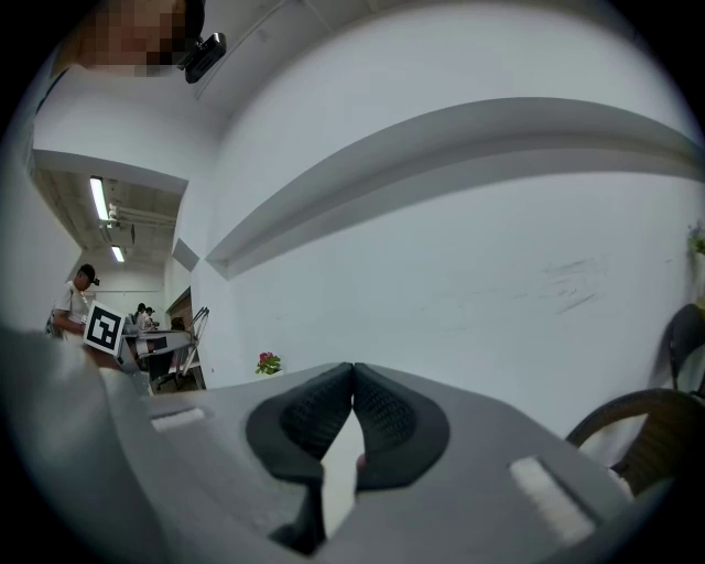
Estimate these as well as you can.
**Question:** Where along the depth axis is the spot at (x=442, y=354), counting from the camera? (in cm) Number only.
**Answer:** 41.5

**Question:** Looking at this photo, what's the depth of the spot at (x=216, y=258)? (in cm) Number only.
**Answer:** 94.5

**Question:** Between the spot at (x=312, y=299) and the spot at (x=216, y=258), what's the distance? (in cm) Number only.
**Answer:** 87.2

